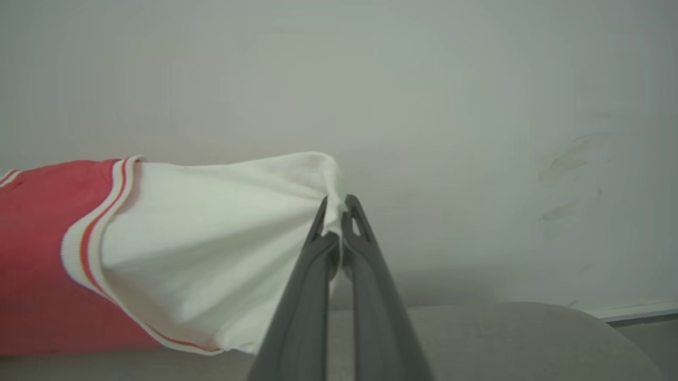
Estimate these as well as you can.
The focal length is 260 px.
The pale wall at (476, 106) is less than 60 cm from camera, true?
yes
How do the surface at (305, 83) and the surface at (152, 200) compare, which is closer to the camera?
surface at (152, 200)
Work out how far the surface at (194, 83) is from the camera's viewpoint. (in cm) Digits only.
25.3
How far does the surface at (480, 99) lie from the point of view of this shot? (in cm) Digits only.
27.7
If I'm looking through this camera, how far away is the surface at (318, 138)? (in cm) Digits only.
29.2
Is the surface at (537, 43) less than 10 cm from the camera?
no
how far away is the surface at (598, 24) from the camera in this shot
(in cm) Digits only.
23.9
